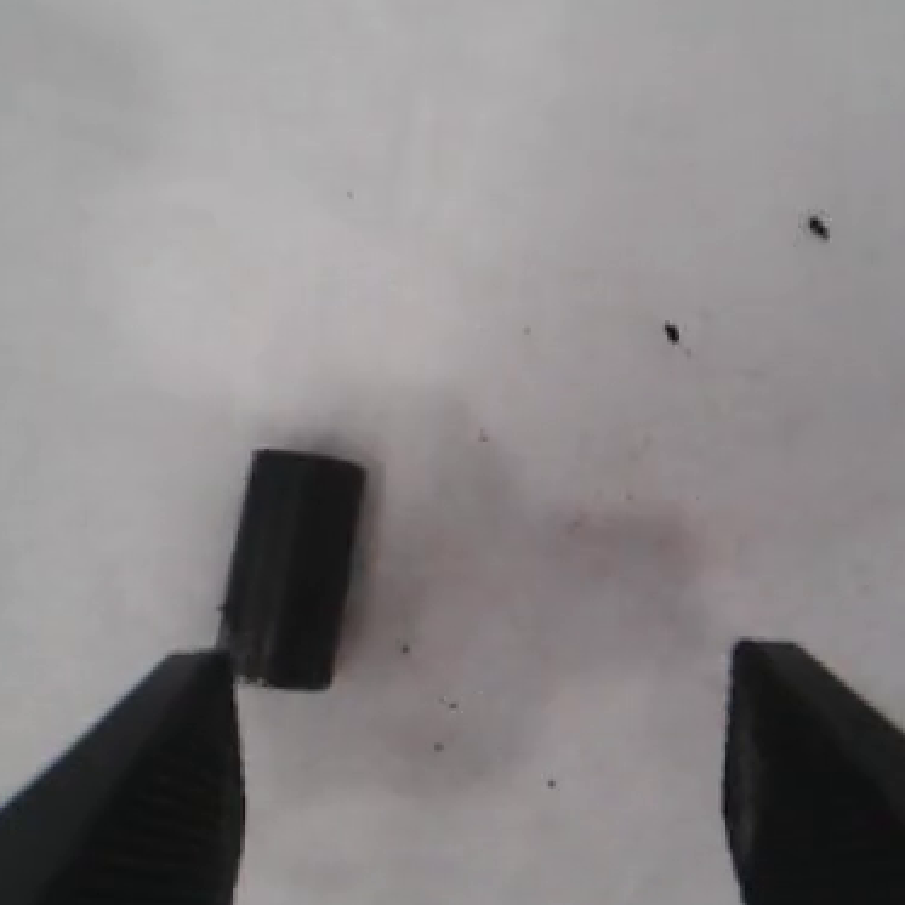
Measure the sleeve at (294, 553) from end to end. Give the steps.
True size ≈ 3.3 cm
Opposite edges: (270, 688), (312, 454)
Size in the image = √((312 - 270)² + (688 - 454)²) = 238 px
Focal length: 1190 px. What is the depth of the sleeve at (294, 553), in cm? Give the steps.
Distance = focal length × true size / size in the image = 1190 × 3.3 / 238 = 16.5 cm
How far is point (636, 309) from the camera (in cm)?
19.4
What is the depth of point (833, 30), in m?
0.204
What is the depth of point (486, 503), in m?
0.188
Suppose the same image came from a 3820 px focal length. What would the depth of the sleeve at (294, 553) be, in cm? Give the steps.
Distance = focal length × true size / size in the image = 3820 × 3.3 / 238 = 53.0 cm
